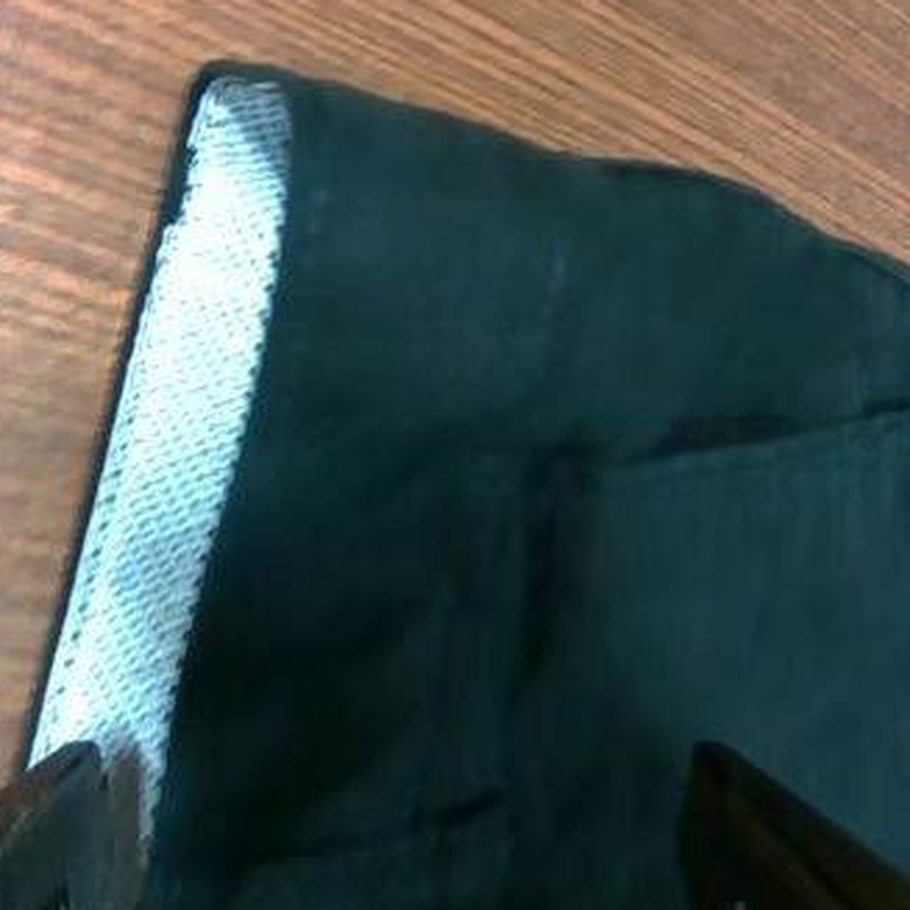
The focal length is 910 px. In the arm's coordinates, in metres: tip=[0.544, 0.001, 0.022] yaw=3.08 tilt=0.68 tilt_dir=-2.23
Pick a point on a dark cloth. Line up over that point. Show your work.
Dark cloth: pixel (685, 485)
Going straight down, the gripper lands at: (316, 741)
Error right in the picture: about 0.064 m
Error up in the picture: about 0.036 m
Picture right, in the arm's axes = (cos(yaw), sin(yaw)) = (cos(3.08), sin(3.08)) = (-0.998, 0.062)
Picture up, in the arm's axes = (-sin(yaw), cos(yaw)) = (-0.062, -0.998)
Move = error right * picture right + error up * picture up = 0.064 * (-0.998, 0.062) + 0.036 * (-0.062, -0.998) = (-0.066, -0.032) m
Target = tip + move = (0.544, 0.001) + (-0.066, -0.032) = (0.478, -0.031) m
Distance to move = sqrt((-0.066)^2 + (-0.032)^2) = 0.073 m
Lined up to begin with (within 0.02 m)? 0.073 >= 0.02, so no
